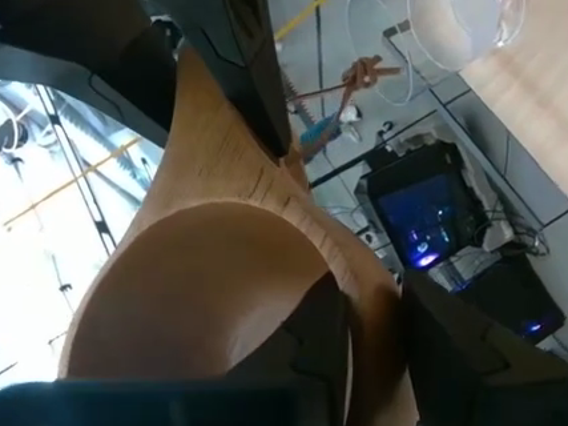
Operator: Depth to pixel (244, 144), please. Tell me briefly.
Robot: I'd say 0.12 m.
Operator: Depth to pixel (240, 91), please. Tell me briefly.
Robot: I'd say 0.12 m.
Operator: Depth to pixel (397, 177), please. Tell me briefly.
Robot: I'd say 2.12 m.
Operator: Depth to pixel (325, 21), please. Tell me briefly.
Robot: I'd say 3.21 m.
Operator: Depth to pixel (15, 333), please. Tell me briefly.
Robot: I'd say 2.93 m.
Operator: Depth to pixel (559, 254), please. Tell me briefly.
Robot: I'd say 1.92 m.
